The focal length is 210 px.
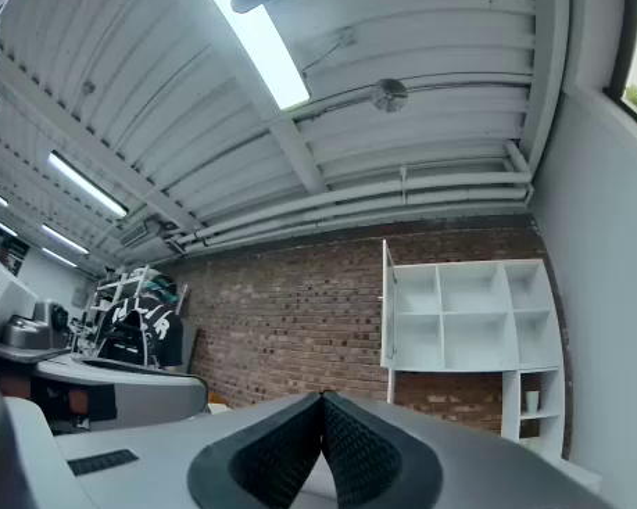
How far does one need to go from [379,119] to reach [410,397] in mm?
2058

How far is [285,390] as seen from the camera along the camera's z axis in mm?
1455

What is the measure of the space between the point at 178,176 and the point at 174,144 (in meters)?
0.436

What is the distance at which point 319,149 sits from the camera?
1.820m

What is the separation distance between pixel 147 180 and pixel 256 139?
159.2 centimetres

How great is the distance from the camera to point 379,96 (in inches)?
39.77

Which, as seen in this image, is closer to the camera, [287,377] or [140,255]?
[287,377]

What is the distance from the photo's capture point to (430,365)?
1.125 metres

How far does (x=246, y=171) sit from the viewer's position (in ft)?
6.853

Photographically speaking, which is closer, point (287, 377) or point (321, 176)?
point (287, 377)

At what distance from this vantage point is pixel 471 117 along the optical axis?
4.291 ft

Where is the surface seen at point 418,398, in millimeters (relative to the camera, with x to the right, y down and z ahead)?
(666, 938, 1097)

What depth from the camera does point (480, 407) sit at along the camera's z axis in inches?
35.71

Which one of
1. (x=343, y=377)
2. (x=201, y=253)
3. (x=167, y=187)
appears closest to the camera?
(x=343, y=377)

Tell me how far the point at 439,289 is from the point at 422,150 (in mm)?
1250

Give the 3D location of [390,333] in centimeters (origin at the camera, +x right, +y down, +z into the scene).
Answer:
(36.0, 38.7, 95.4)

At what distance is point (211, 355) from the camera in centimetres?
190.8

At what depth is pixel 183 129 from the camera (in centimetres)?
166.9

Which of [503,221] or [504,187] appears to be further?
[503,221]

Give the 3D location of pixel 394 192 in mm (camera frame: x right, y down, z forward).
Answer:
(636, -539, 1702)

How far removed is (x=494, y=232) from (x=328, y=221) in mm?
1522

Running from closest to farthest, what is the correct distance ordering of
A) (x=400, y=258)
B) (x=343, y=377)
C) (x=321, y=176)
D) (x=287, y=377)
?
(x=343, y=377) → (x=287, y=377) → (x=400, y=258) → (x=321, y=176)

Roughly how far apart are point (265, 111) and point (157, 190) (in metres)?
1.908
